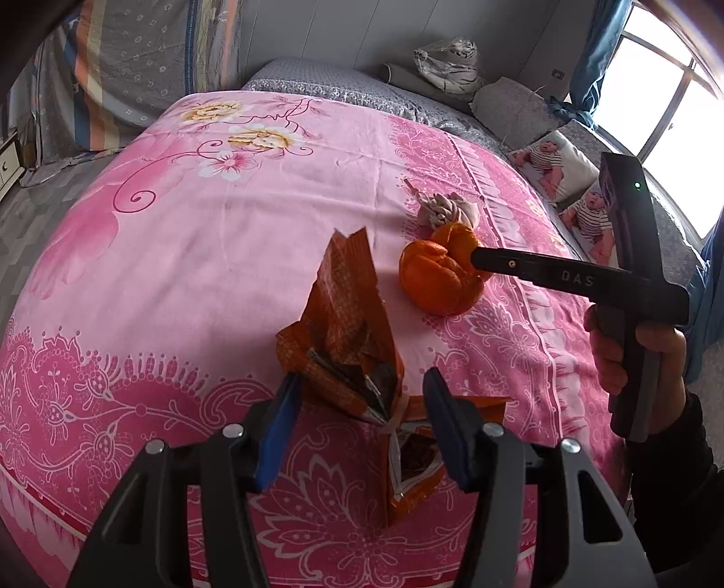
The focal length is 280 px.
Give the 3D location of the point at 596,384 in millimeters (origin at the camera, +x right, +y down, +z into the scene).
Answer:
(257, 85, 216)

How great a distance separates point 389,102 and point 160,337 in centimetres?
135.2

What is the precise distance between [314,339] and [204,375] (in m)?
0.070

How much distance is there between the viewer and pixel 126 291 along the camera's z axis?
0.462ft

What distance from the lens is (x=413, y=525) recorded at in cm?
11.8

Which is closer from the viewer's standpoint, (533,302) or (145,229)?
(145,229)

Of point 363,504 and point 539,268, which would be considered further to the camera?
point 539,268

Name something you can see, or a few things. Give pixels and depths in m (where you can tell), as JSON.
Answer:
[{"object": "pink flowered bedspread", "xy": [182, 253], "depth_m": 0.171}, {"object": "window", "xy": [661, 91]}, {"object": "peel", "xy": [433, 281], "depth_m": 0.187}, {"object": "torn orange noodle wrapper", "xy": [344, 344], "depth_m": 0.121}]

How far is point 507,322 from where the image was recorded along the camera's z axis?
231 millimetres

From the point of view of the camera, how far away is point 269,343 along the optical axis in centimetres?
15.7

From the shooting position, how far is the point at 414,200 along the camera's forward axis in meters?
0.292

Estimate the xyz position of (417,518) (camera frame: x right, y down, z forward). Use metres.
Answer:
(0.031, 0.118, 0.121)

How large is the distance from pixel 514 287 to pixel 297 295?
223mm

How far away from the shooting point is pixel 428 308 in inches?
7.80

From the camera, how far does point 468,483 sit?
6.2 cm

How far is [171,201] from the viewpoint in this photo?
0.193 metres

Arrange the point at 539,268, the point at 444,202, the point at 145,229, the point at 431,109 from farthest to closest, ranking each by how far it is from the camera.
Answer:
1. the point at 431,109
2. the point at 444,202
3. the point at 145,229
4. the point at 539,268

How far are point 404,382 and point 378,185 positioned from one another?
21.7 centimetres
